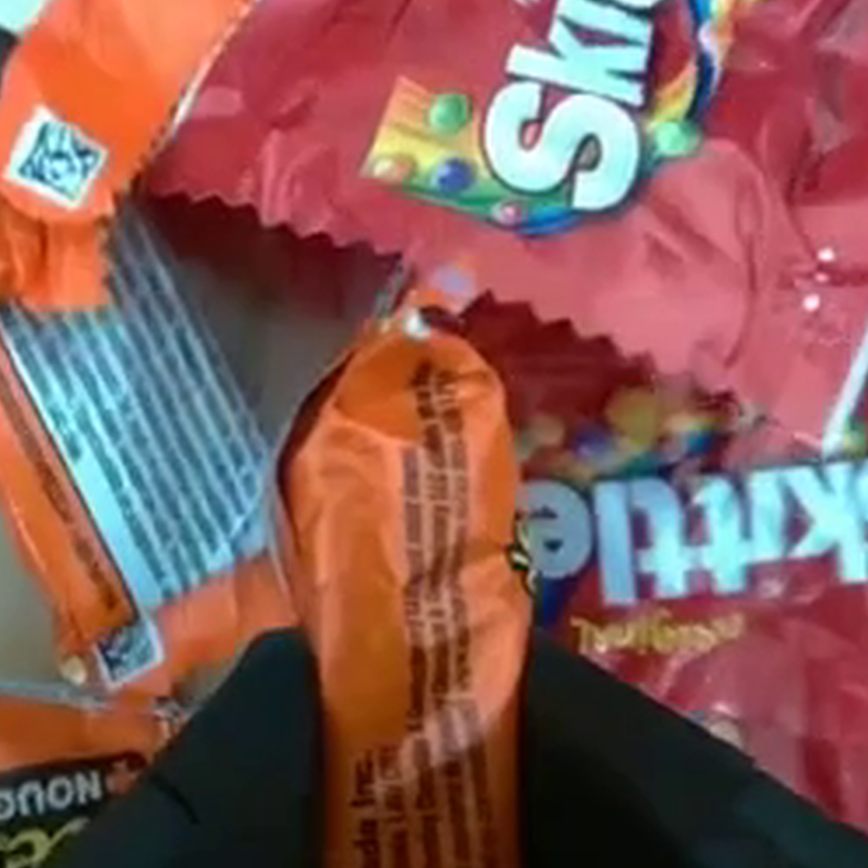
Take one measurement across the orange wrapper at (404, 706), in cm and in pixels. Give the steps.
True size ≈ 1.5 cm
Edges: (328, 712), (516, 698)
Apparent size = √((516 - 328)² + (712 - 698)²) = 189 px
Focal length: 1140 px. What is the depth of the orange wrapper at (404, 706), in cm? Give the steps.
Depth = focal length · true size / apparent size = 1140 · 1.5 / 189 = 9.0 cm
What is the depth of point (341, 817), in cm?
8.8
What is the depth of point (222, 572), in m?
0.138
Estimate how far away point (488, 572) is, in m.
0.091
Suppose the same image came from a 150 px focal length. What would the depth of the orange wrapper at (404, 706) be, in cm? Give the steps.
Depth = focal length · true size / apparent size = 150 · 1.5 / 189 = 1.2 cm
